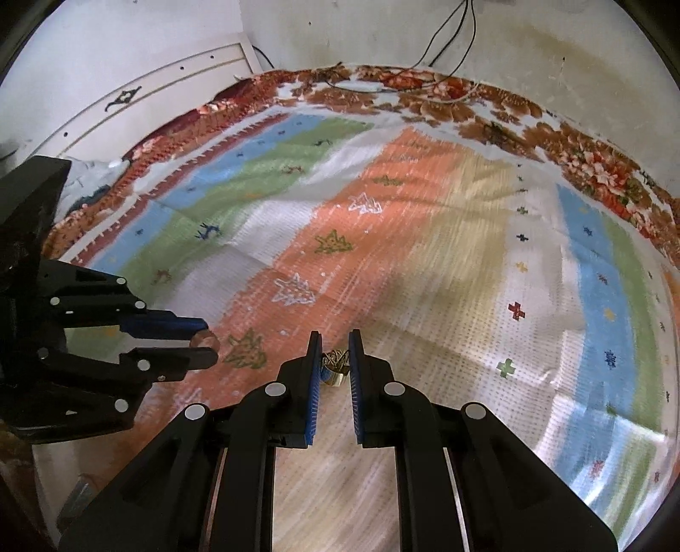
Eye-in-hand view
<question>At what distance from the camera does pixel (344, 152) appear?
[1] 37.9 centimetres
[2] 17.4 centimetres</question>
<answer>1</answer>
<question>Depth reading at pixel (556, 322)?
[1] 71.4 centimetres
[2] 17.8 centimetres
[3] 35.7 centimetres
[4] 8.9 centimetres</question>
<answer>2</answer>
<question>the depth at pixel (326, 465)?
[1] 13.7 centimetres
[2] 6.3 centimetres</question>
<answer>1</answer>
<question>Not the pixel distance, the real one: how far is pixel (326, 465) from pixel (233, 394)?
[1] 2.7 centimetres
[2] 5.8 centimetres
[3] 4.0 centimetres
[4] 8.5 centimetres</question>
<answer>4</answer>
<question>Estimate the distance between the camera and pixel (298, 257).
[1] 37.3 centimetres
[2] 25.1 centimetres</question>
<answer>2</answer>
<question>Find the real distance, not the image one, between pixel (149, 436) and pixel (262, 297).
[1] 8.5 centimetres
[2] 30.9 centimetres
[3] 16.2 centimetres</question>
<answer>3</answer>
<question>What's the distance to pixel (233, 394) from the camera position?
[1] 30.5 centimetres
[2] 99.4 centimetres
[3] 55.1 centimetres
[4] 16.9 centimetres</question>
<answer>4</answer>
